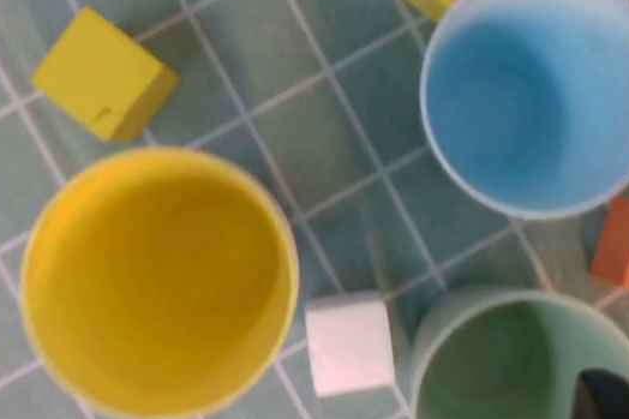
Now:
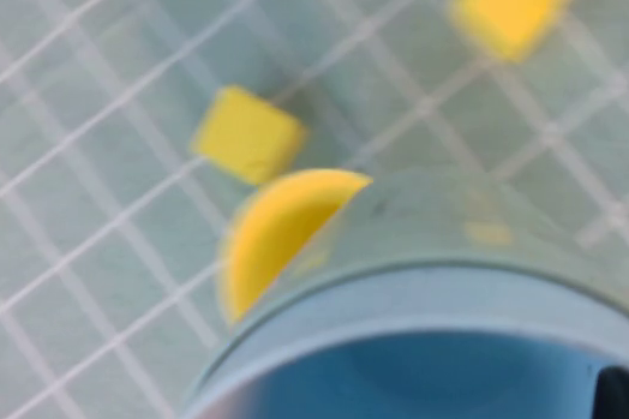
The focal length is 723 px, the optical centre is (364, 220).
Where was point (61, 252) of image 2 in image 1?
out of view
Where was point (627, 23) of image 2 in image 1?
hidden
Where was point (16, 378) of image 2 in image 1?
out of view
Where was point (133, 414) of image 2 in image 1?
out of view
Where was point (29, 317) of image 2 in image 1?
out of view
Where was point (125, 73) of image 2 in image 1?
out of view
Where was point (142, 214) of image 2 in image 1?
out of view
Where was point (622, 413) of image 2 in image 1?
on the gripper
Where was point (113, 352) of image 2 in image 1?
out of view
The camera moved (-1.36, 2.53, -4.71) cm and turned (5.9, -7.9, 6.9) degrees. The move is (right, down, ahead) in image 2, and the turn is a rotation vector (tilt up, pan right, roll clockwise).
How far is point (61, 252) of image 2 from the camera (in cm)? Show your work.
In image 1: out of view, so can't triangulate
Depth ~ 38.9 cm
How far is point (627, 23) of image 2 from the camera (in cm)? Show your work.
In image 1: hidden, so can't triangulate
Depth ~ 37.0 cm
